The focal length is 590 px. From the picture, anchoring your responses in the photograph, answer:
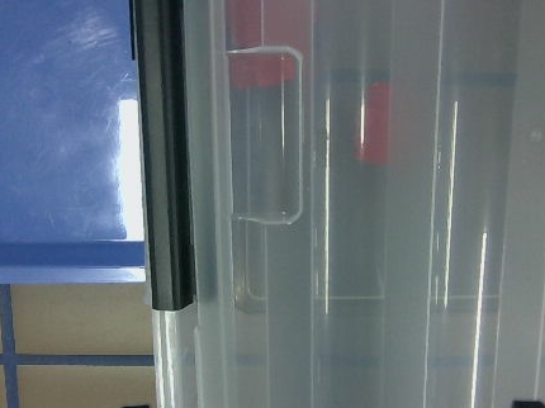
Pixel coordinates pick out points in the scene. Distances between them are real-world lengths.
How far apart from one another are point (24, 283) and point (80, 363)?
91 mm

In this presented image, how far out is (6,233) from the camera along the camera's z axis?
0.469 metres

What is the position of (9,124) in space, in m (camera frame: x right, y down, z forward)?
(-0.200, -0.060, 0.451)

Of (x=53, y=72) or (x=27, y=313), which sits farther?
(x=27, y=313)

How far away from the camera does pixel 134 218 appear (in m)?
0.468

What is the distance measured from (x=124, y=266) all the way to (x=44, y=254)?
0.216ft

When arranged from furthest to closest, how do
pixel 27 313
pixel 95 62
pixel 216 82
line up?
pixel 27 313
pixel 95 62
pixel 216 82

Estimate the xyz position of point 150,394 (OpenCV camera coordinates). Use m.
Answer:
(-0.105, 0.164, 0.506)

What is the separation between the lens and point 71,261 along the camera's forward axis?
458 millimetres

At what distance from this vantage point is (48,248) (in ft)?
1.536

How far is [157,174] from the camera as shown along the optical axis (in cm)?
28.1

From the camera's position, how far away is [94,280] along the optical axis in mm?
454

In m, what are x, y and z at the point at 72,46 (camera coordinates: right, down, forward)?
(-0.148, -0.117, 0.439)

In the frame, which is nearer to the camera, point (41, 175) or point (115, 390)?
point (41, 175)

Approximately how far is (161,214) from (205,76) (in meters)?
0.070

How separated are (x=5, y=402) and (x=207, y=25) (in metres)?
0.395

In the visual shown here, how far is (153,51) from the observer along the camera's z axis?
0.880 feet

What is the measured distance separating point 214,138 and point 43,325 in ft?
0.956

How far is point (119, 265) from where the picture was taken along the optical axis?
0.455m

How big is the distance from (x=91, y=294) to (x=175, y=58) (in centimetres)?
27.5

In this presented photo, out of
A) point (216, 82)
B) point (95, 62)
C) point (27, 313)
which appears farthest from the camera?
point (27, 313)

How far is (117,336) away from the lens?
0.493m

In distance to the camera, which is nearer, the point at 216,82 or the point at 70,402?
the point at 216,82
